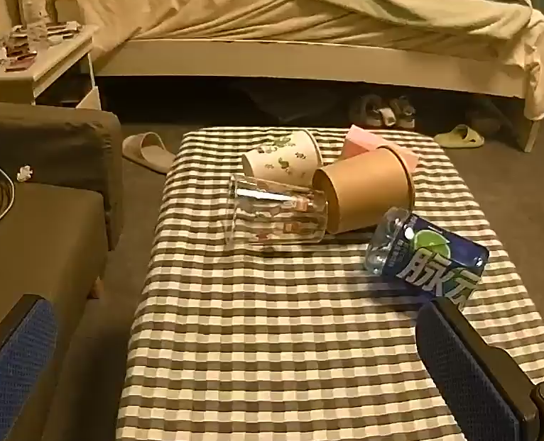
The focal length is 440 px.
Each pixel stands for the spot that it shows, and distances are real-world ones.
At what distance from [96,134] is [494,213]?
1.264 metres

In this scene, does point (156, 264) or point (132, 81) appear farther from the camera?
point (132, 81)

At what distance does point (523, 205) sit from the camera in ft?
4.652

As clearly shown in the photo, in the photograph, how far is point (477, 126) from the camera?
1.790 metres

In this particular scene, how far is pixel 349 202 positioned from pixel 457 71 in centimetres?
133.9

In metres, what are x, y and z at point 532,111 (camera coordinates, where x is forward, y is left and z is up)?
(1.552, -1.099, 0.421)

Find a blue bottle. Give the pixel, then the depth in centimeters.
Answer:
(426, 254), 37.9 centimeters

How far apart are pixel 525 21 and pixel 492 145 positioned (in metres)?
0.582

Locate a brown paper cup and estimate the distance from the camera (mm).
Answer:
[366,187], 445 mm

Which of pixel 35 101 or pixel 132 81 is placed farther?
pixel 132 81

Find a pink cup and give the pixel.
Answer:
[369,141]

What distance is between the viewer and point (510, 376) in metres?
0.077

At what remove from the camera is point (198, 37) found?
143.3 centimetres

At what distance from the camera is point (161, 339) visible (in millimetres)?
362

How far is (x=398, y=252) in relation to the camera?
390 millimetres

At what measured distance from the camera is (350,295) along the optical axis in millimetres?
417

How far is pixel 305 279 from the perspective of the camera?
43.0 centimetres

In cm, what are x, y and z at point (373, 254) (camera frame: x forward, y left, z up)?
(40.5, -9.6, -3.3)

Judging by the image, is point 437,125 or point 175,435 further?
point 437,125

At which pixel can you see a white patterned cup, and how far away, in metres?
[284,152], 0.501 metres

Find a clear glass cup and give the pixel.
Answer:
(277, 212)

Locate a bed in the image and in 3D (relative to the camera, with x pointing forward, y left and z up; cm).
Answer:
[309, 10], at (138.3, -14.0, 72.2)

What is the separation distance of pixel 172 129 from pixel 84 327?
95.3 centimetres
